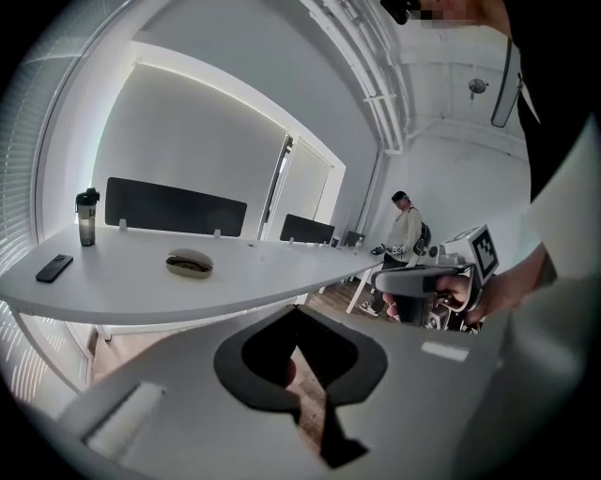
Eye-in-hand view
I want the one farther from the camera, point (x=331, y=272) or point (x=377, y=128).
Answer:
Point (x=377, y=128) lies farther out.
Where along the depth axis is point (x=255, y=213), counting from the camera? In meters, please.
Answer:
1.21 m.
What's the camera's distance to point (x=417, y=146)? In meters, please.
Answer:
It's about 2.27 m away.
